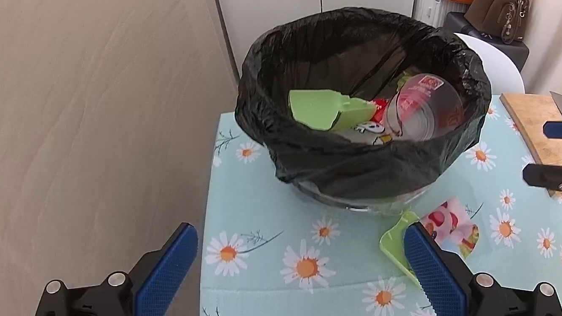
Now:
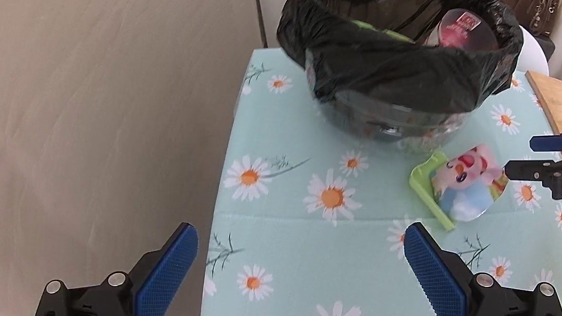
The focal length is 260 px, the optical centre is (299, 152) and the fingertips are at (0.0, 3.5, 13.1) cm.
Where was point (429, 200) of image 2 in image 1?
[400, 262]
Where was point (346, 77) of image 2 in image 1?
[301, 173]
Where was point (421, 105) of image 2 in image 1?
[378, 195]
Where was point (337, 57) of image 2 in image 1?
[290, 156]
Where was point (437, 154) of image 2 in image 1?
[407, 214]
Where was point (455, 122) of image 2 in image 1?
[421, 190]
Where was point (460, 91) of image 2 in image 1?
[419, 175]
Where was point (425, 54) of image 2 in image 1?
[377, 155]
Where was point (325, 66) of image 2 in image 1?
[280, 163]
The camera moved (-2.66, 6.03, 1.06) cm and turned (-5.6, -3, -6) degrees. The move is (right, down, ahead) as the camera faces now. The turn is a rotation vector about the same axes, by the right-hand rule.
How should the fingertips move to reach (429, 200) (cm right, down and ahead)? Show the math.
In image 1: (400, 262)
Lens distortion: too large to triangulate
Depth ≈ 27.2 cm
Right of the camera ≈ 15.1 cm
Down from the camera ≈ 5.6 cm
From the fingertips = (right, down, depth) - fingertips = (15.1, 5.6, 27.2) - (0.0, 3.5, 13.1) = (15.1, 2.1, 14.1) cm
Would the fingertips close on that exact spot? no
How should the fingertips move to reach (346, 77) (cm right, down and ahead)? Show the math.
In image 1: (301, 173)
Lens distortion: small
Corrected for the turn = (301, 173) rotated by (5.6, 3, 6) degrees = (314, 148)
Parallax in y = 148 - 77 = 71 px
Pixels from centre = 148 - 152 = -4 px
Depth = (focal length * move down - pixels from centre * move ahead) / parallax = (260 * 6.03 - (-4) * 1.06) / 71 = (1567.8 - (-4.24)) / 71 = 1572.04 / 71 = 22.1 cm
Right of the camera ≈ 4.1 cm
Down from the camera ≈ -6.6 cm
From the fingertips = (right, down, depth) - fingertips = (4.1, -6.6, 22.1) - (0.0, 3.5, 13.1) = (4.1, -10.1, 9.0) cm
Would the fingertips close on that exact spot? no
